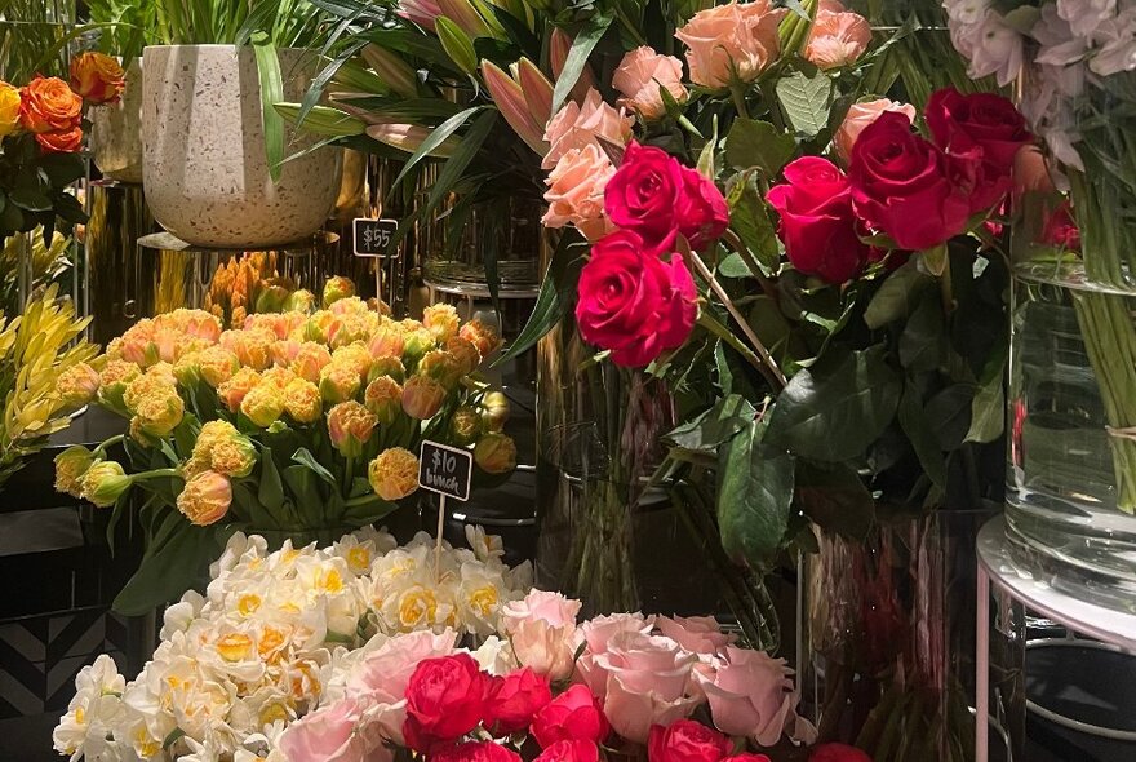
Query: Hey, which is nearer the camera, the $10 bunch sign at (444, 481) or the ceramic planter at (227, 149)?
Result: the $10 bunch sign
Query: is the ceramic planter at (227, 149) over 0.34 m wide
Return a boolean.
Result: false
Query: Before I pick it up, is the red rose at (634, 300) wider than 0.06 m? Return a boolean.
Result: true
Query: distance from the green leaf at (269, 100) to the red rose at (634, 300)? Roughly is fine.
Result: 1.0 m
